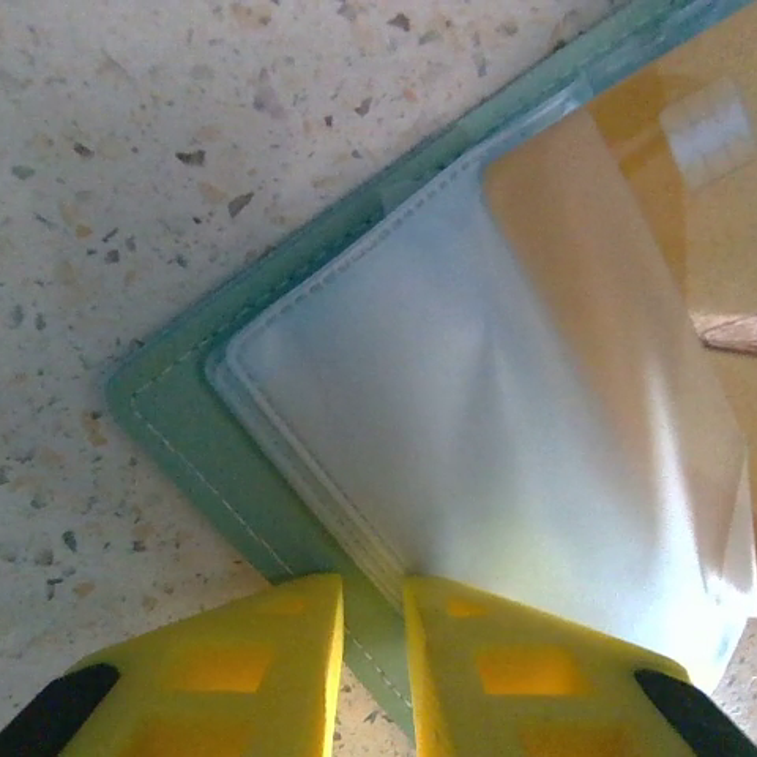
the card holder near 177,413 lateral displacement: Left 2.6 cm.
